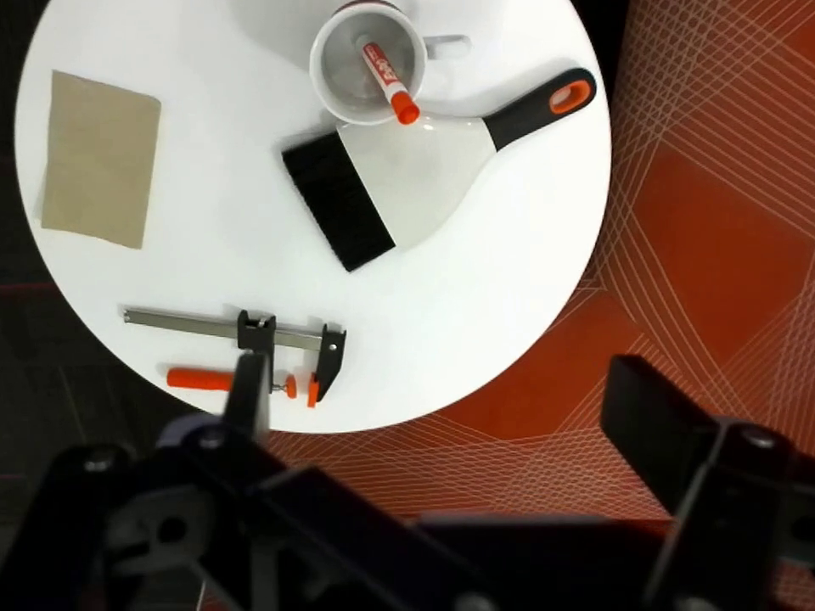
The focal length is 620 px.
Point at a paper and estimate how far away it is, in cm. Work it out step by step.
Pixel: (99, 160)
Opposite edges: (87, 235), (108, 84)
Size in pixels = sqrt((108 - 87)^2 + (235 - 84)^2) = 152 px
Real size ≈ 15.6 cm
Depth = focal length * real size / size in pixels = 620 * 15.6 / 152 = 63.6 cm
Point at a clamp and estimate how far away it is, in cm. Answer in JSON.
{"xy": [255, 332], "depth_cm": 69.6}
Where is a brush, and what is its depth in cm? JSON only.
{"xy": [420, 180], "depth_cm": 60.5}
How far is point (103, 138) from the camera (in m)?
0.614
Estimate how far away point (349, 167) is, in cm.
60.8
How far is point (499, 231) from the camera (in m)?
0.658
